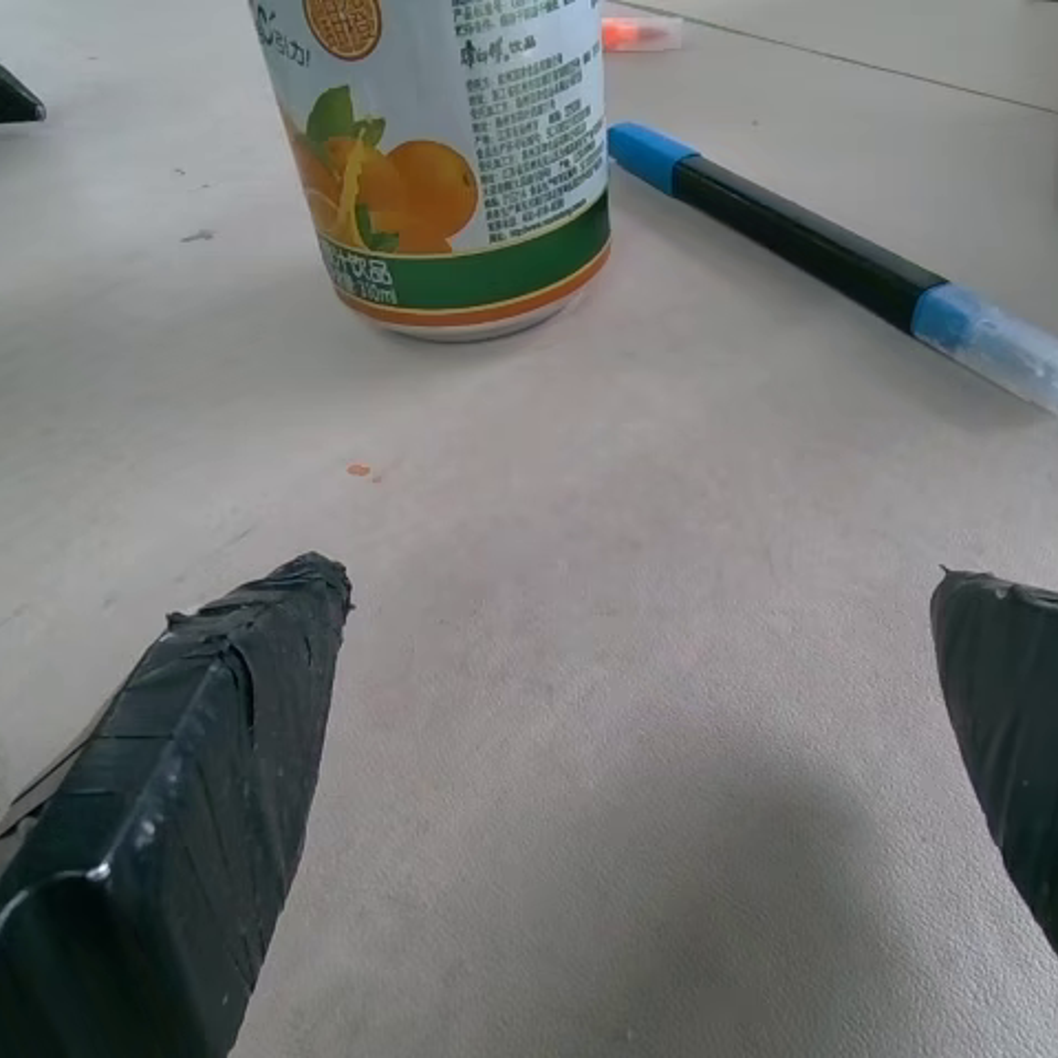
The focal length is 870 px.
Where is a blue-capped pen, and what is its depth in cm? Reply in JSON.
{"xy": [1021, 358], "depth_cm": 16.0}
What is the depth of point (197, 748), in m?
0.06
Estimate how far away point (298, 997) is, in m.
0.10
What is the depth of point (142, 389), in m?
0.19
